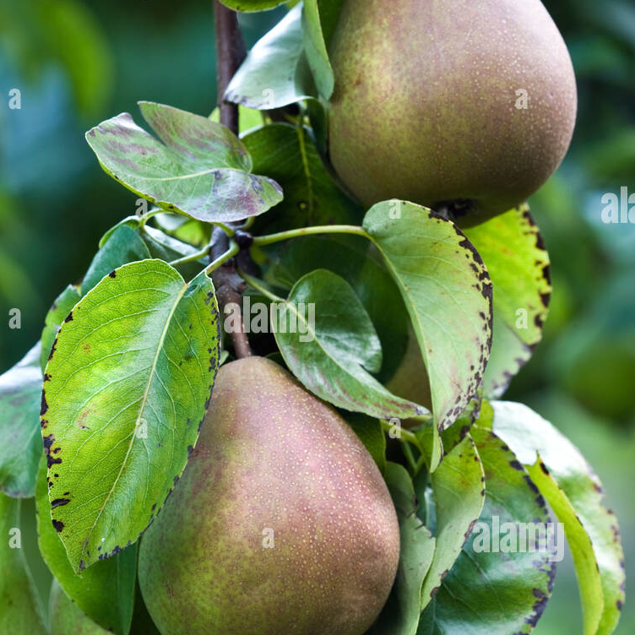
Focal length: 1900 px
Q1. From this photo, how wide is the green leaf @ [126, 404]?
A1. approx. 4.6 centimeters

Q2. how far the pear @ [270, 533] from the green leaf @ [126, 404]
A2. approx. 5.5 centimeters

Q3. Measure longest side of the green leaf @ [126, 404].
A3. approx. 9.0 centimeters

